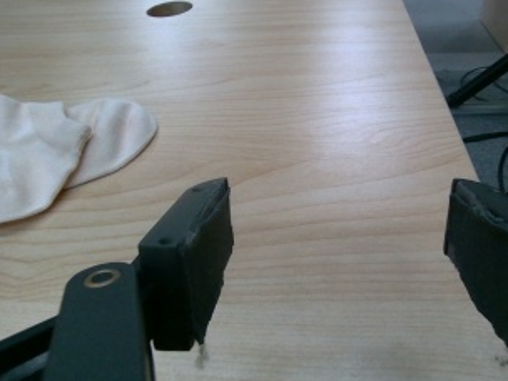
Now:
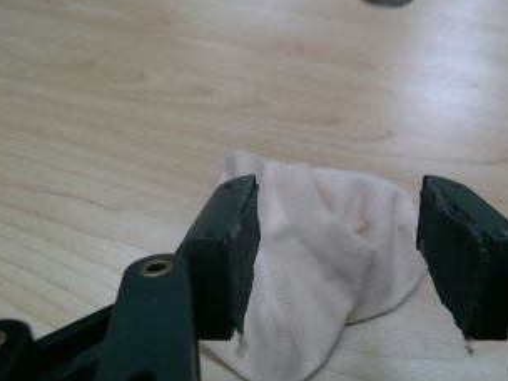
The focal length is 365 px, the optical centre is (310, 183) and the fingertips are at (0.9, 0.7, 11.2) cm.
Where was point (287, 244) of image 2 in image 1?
[32, 145]
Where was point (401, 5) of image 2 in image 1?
[178, 14]
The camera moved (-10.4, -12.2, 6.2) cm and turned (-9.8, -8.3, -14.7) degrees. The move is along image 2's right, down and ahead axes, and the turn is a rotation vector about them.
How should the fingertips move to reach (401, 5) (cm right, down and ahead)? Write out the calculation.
In image 1: (178, 14)
Lens distortion: small
Corrected for the turn = (178, 14) rotated by (9.8, 8.3, 14.7) degrees = (282, -86)
Parallax in x = 282 - 401 = -119 px
Pixels from centre = 282 - 310 = -28 px
Depth = (focal length * move right - pixels from centre * move ahead) / parallax = (365 * (-10.4) - (-28) * 6.2) / (-119) = (-3796 - (-173.6)) / (-119) = -3622.4 / (-119) = 30.4 cm
Right of the camera ≈ 7.7 cm
Down from the camera ≈ -15.0 cm
Offset = (right, down, depth) - fingertips = (7.7, -15.0, 30.4) - (0.9, 0.7, 11.2) = (6.8, -15.7, 19.2) cm
Between the fingers? no
